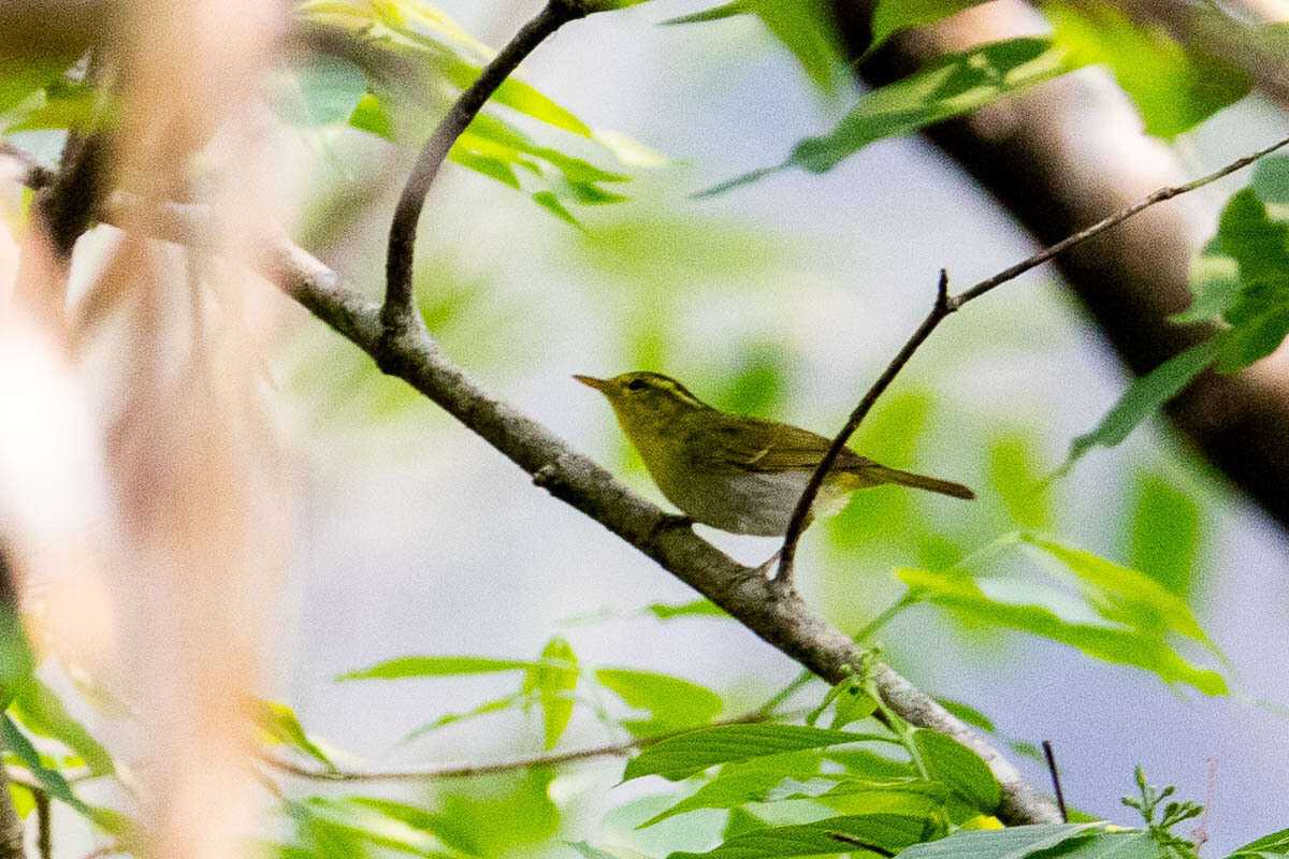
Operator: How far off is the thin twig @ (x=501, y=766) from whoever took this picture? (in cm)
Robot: 48.1
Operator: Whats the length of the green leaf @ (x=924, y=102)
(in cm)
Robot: 9.6
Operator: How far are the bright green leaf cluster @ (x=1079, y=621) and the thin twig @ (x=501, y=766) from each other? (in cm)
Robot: 15.7
